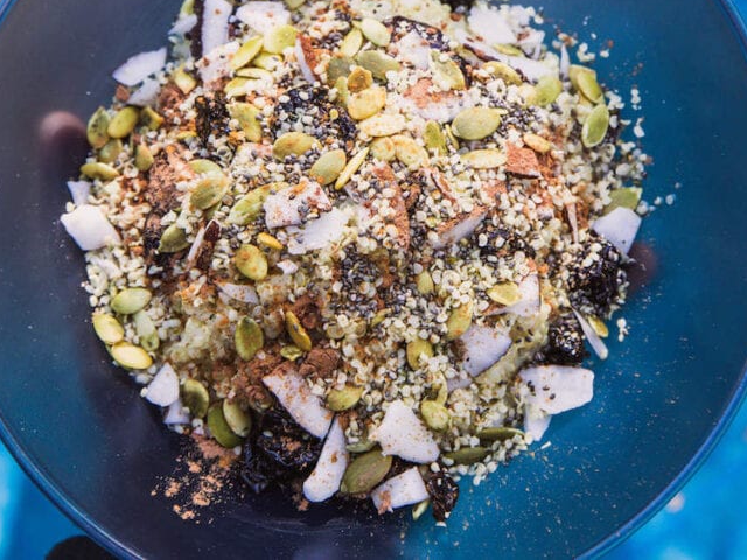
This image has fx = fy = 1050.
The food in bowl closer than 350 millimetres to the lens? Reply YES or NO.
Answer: YES
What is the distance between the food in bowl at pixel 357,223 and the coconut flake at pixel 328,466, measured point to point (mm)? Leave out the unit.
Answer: 61
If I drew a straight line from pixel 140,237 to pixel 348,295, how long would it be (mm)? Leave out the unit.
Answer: 57
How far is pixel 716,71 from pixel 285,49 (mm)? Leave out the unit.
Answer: 110
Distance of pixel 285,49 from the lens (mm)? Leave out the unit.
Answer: 260
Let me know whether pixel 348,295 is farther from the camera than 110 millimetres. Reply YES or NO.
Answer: YES
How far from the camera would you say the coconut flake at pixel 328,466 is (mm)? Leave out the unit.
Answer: 251
